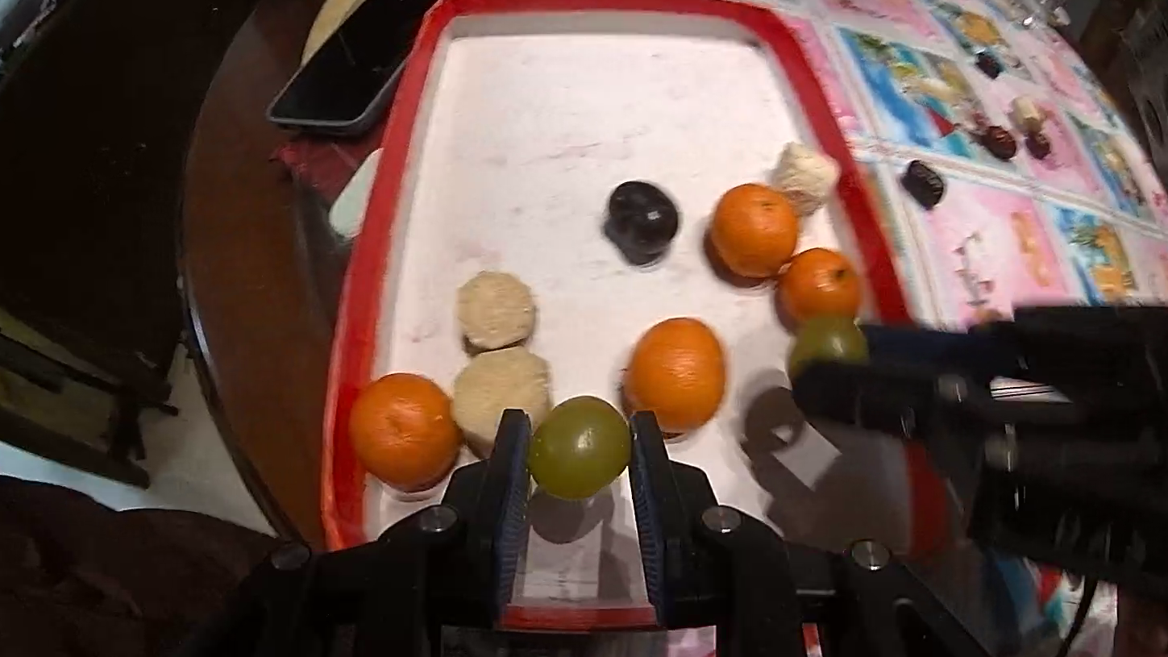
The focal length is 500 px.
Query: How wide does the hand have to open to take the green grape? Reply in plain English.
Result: The estimated width of the green grape is 2.6 centimeters.
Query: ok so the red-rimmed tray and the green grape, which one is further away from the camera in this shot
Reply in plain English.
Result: In terms of distance to the camera, between the red-rimmed tray and the green grape the larger belongs to the red-rimmed tray.
